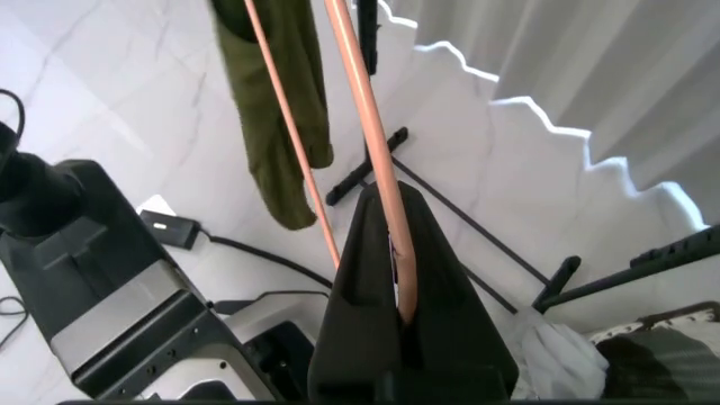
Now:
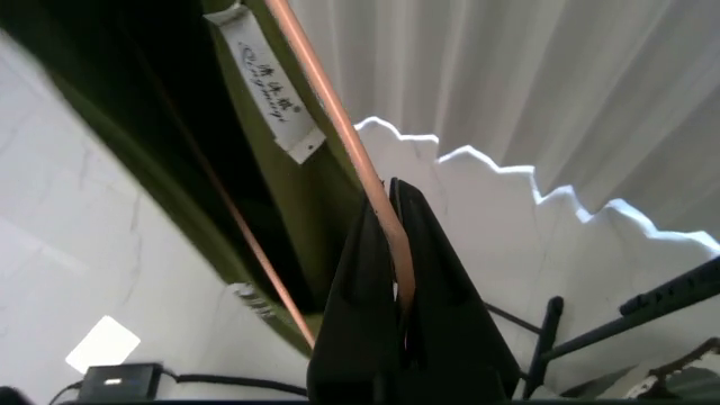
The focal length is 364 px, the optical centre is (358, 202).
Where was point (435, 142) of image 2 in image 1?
[495, 84]
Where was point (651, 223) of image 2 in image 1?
[699, 214]
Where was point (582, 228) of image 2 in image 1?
[624, 202]
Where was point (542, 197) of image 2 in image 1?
[592, 164]
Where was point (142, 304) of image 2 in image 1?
[192, 170]
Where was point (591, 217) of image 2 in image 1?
[638, 194]
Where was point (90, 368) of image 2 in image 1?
[143, 211]
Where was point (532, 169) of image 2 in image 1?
[588, 134]
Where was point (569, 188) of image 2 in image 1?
[624, 160]
